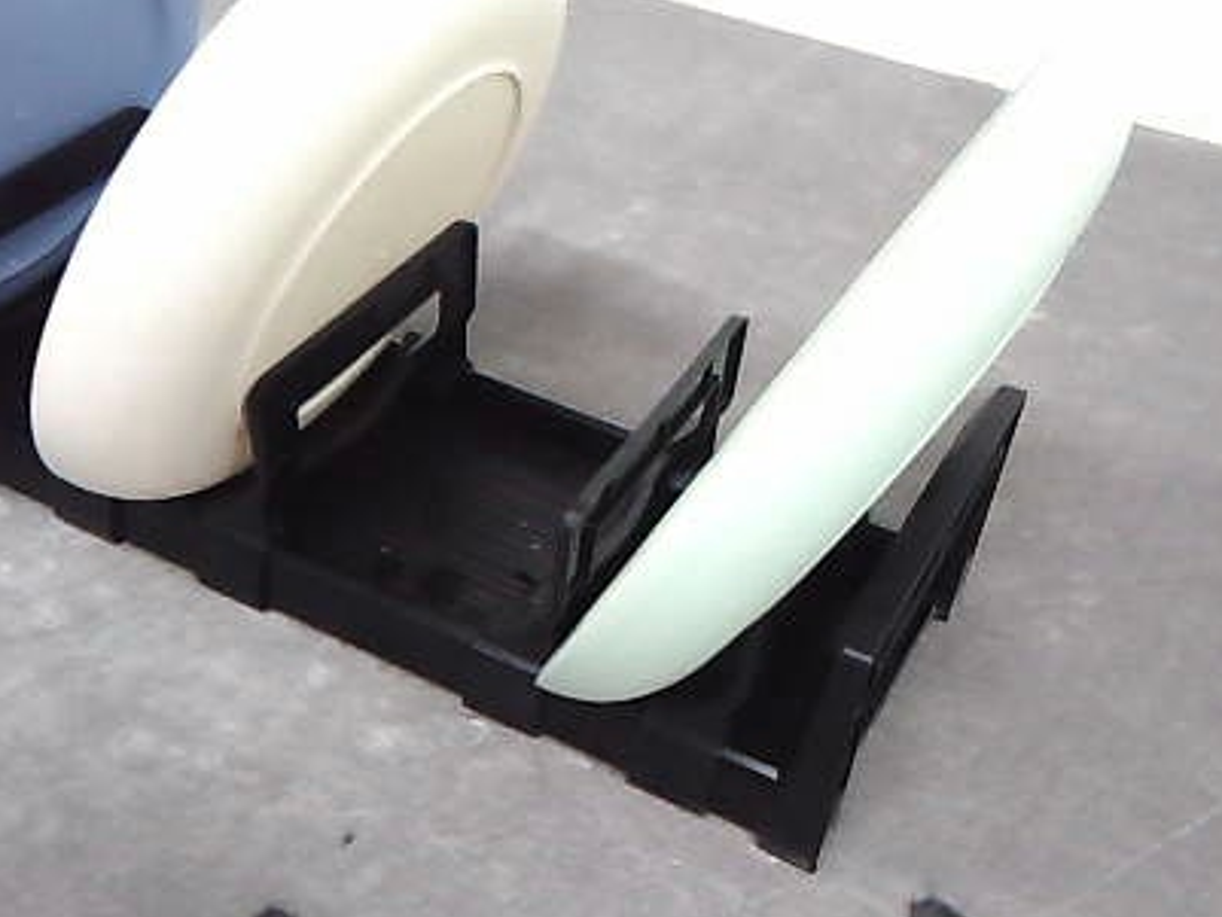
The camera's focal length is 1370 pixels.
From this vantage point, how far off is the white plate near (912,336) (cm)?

Its depth is about 24.1 cm.

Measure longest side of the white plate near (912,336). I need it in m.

I'd put the white plate near (912,336) at 0.152 m.

